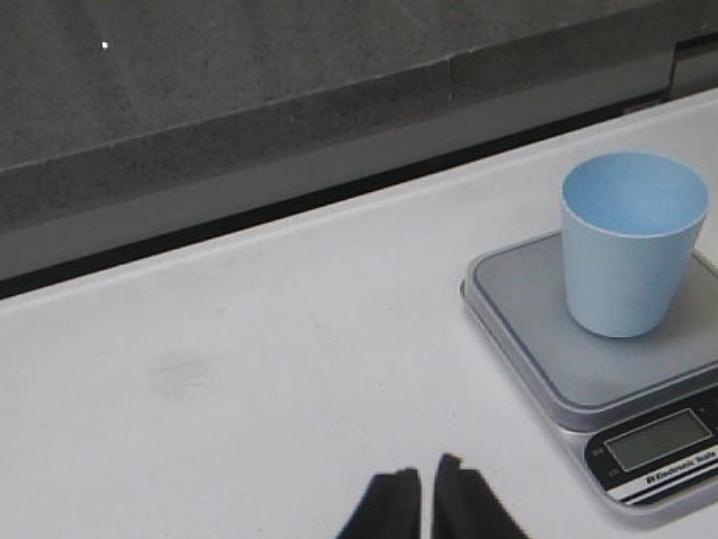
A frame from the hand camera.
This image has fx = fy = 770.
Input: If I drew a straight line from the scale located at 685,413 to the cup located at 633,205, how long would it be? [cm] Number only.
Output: 11.9
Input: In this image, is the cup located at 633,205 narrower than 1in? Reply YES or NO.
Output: NO
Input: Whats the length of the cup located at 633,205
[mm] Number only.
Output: 100
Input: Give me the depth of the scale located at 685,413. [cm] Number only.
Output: 42.2
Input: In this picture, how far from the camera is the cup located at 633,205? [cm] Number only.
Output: 43.6
